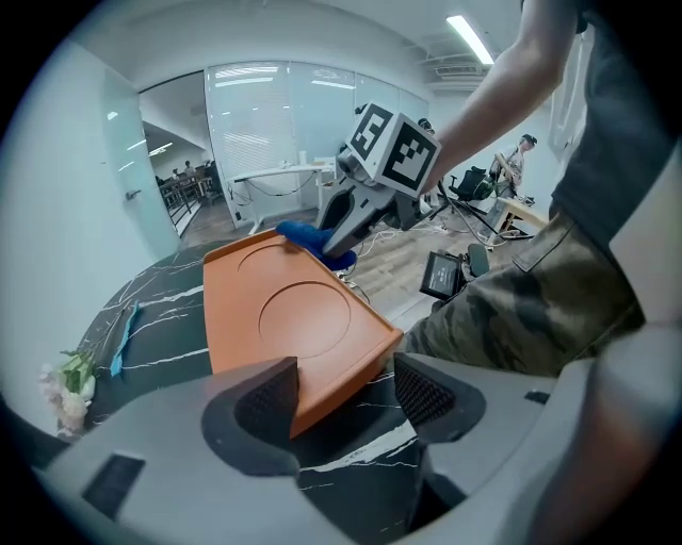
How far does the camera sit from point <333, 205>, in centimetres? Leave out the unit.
21.8

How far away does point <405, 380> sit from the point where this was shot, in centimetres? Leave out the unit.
7.5

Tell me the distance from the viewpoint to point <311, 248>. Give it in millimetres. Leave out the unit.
209

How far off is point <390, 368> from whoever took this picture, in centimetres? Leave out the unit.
16.1

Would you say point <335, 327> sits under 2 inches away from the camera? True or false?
false

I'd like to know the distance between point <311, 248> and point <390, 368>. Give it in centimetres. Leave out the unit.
17.6

